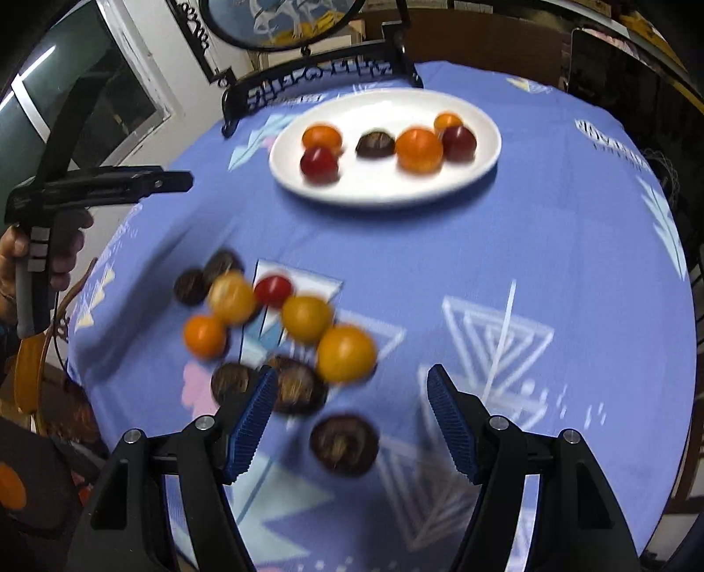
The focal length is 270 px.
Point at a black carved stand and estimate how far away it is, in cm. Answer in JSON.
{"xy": [282, 76], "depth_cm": 38.2}
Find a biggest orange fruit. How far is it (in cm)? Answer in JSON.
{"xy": [419, 148], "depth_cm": 21.1}
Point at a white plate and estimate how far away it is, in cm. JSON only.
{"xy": [368, 181], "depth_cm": 24.8}
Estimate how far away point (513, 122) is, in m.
0.266
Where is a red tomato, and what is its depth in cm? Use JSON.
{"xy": [272, 291], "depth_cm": 19.4}
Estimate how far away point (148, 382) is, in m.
0.203
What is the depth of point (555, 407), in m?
0.131
